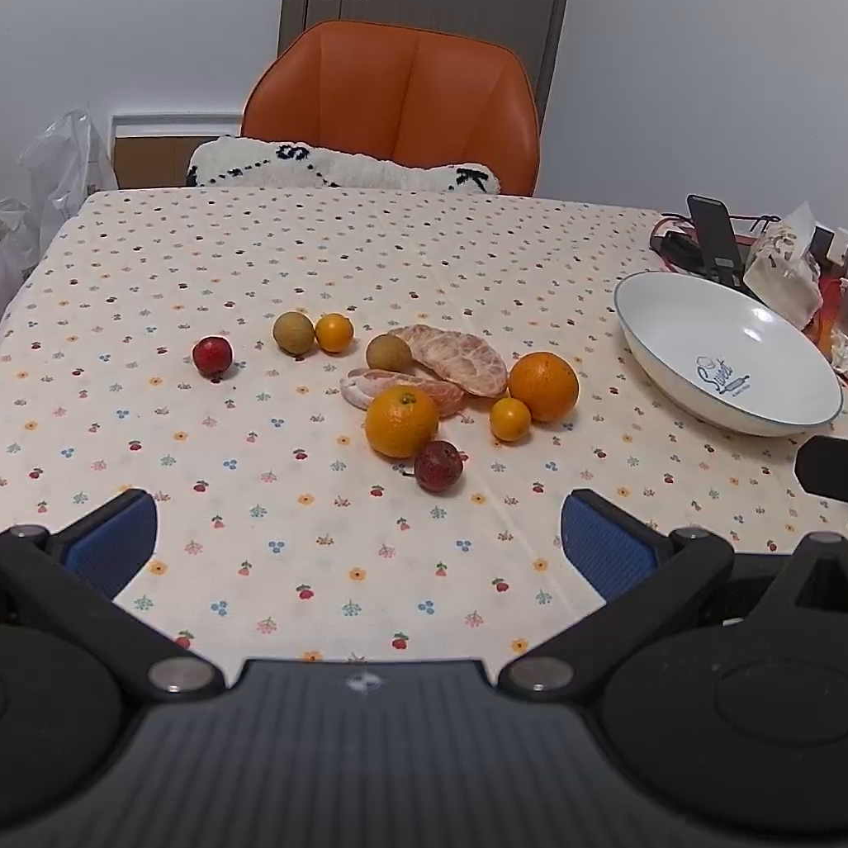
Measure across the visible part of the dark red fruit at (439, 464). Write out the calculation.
True size ≈ 2.7 cm
Endpoints: (420, 486), (455, 446)
Size in pixels = √((455 - 420)² + (486 - 446)²) = 53 px
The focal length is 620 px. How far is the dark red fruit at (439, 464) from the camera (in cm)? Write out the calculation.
Distance = focal length · true size / size in pixels = 620 · 2.7 / 53 = 31.6 cm
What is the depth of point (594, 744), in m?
0.048
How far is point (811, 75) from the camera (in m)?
0.866
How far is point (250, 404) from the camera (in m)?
0.351
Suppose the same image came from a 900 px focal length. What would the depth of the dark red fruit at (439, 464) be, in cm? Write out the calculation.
Distance = focal length · true size / size in pixels = 900 · 2.7 / 53 = 45.8 cm
